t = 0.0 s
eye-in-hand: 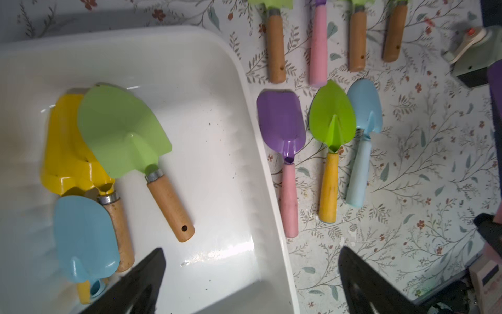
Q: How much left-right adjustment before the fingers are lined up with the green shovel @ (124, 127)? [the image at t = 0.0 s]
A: Left by 137 millimeters.
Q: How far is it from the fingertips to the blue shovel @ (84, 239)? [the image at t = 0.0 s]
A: 185 millimeters.
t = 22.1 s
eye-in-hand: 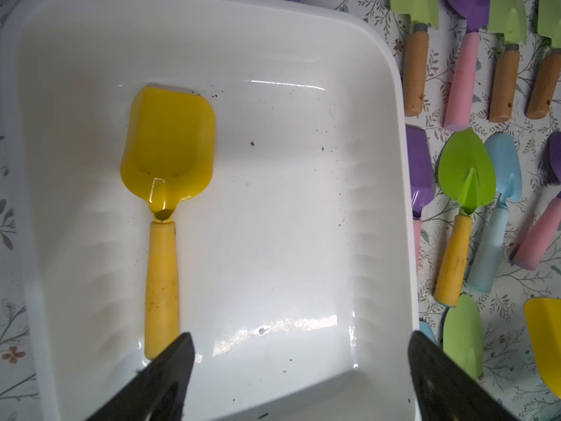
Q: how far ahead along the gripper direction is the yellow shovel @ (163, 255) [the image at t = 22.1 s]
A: 78 millimeters.
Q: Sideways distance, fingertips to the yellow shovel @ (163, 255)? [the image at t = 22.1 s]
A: Left by 100 millimeters.
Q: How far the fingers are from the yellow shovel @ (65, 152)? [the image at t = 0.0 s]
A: 207 millimeters.
